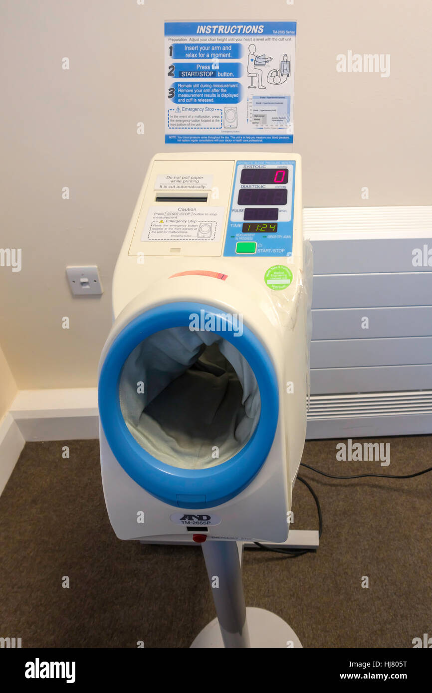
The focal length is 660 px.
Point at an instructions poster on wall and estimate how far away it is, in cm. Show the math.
Pixel: (229, 83)
Endpoints: (165, 89), (293, 74)
Apparent size = √((293 - 165)² + (89 - 74)²) = 129 px
Real size ≈ 26.5 cm
Depth = focal length × real size / apparent size = 660 × 26.5 / 129 = 135.6 cm
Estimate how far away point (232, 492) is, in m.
0.892
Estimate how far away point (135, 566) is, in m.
1.587
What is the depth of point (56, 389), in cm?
194.9
